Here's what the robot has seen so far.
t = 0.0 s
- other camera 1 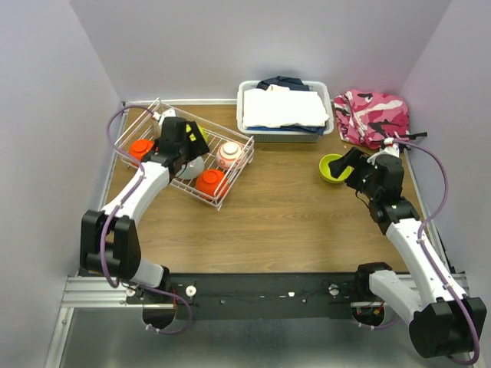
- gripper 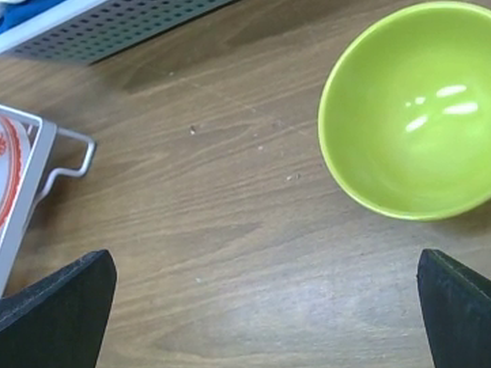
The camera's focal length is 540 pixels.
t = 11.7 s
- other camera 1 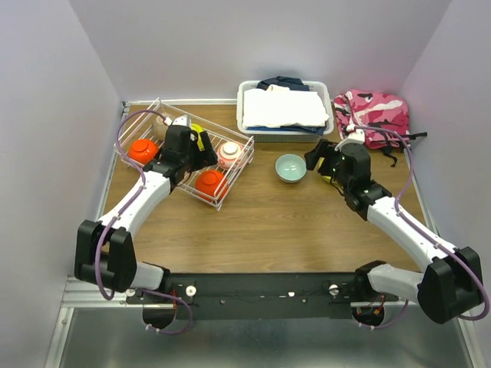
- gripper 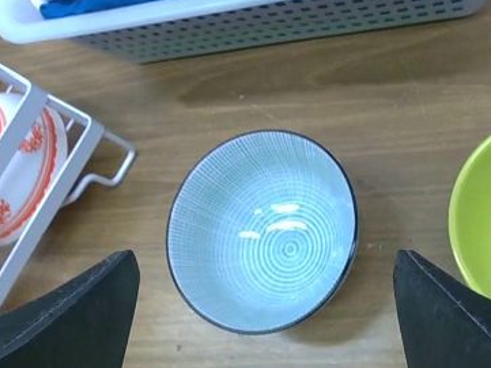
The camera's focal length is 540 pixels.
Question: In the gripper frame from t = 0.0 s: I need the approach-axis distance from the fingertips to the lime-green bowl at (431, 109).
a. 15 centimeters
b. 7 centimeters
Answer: a. 15 centimeters

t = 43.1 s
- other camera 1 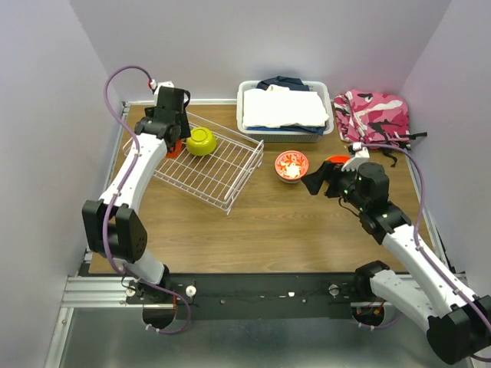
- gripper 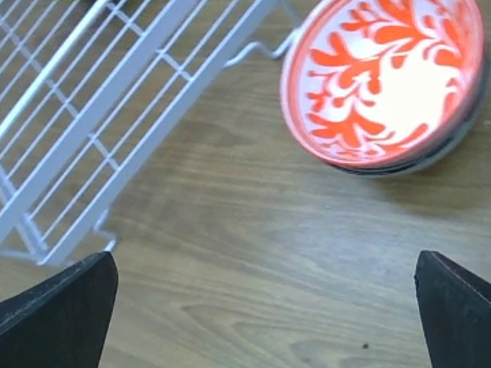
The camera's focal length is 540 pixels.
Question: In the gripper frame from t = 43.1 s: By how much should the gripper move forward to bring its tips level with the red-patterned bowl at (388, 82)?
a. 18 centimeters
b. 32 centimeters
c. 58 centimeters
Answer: a. 18 centimeters

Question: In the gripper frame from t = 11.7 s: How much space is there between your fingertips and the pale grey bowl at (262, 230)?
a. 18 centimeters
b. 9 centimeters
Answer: a. 18 centimeters

